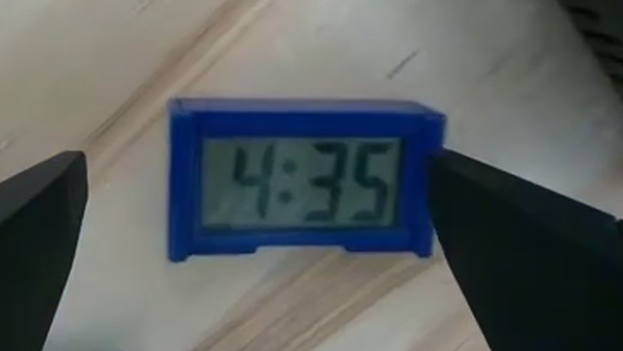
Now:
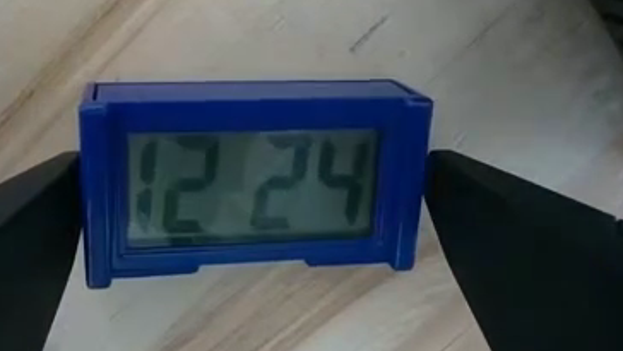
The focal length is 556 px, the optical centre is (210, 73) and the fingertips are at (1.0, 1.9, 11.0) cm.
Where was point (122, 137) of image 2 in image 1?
[200, 140]
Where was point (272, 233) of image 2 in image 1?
[317, 223]
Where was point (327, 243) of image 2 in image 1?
[361, 233]
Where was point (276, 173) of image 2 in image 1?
[320, 174]
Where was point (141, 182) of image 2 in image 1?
[213, 177]
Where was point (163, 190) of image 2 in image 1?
[230, 185]
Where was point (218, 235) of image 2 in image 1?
[273, 222]
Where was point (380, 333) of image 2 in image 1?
[410, 323]
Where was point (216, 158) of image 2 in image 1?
[272, 160]
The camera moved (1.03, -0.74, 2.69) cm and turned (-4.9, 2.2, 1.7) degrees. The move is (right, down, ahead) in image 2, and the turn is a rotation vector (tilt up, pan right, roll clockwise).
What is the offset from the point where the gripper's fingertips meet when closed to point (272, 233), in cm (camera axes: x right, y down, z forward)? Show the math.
In image 1: (317, 223)
Lens distortion: small
Corrected for the turn = (317, 223) rotated by (4.9, -2.2, -1.7) degrees = (297, 169)
Parallax in y = 169 - 233 = -64 px
Pixels from centre = 169 - 73 = 96 px
Depth = (focal length * move down - pixels from centre * move ahead) / parallax = (556 * (-0.74) - 96 * 2.69) / (-64) = (-411.44 - 258.24) / (-64) = -669.68 / (-64) = 10.5 cm
Right of the camera = (x - centre x) * depth / focal length = (272 - 210) * 10.5 / 556 = 1.2 cm
Down from the camera = (y - centre y) * depth / focal length = (233 - 73) * 10.5 / 556 = 3.0 cm
Offset = (right, down, depth) - fingertips = (1.2, 3.0, 10.5) - (1.0, 1.9, 11.0) = (0.2, 1.1, -0.5) cm
If I closed now, would that point be between the fingertips? yes
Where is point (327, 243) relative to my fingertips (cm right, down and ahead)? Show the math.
In image 1: (361, 233)
Lens distortion: small
Corrected for the turn = (361, 233) rotated by (4.9, -2.2, -1.7) degrees = (339, 177)
Parallax in y = 177 - 243 = -66 px
Pixels from centre = 177 - 73 = 104 px
Depth = (focal length * move down - pixels from centre * move ahead) / parallax = (556 * (-0.74) - 104 * 2.69) / (-66) = (-411.44 - 279.76) / (-66) = -691.2 / (-66) = 10.5 cm
Right of the camera = (x - centre x) * depth / focal length = (327 - 210) * 10.5 / 556 = 2.2 cm
Down from the camera = (y - centre y) * depth / focal length = (243 - 73) * 10.5 / 556 = 3.2 cm
Offset = (right, down, depth) - fingertips = (2.2, 3.2, 10.5) - (1.0, 1.9, 11.0) = (1.2, 1.3, -0.5) cm
If I closed now, would that point be between the fingertips? maybe
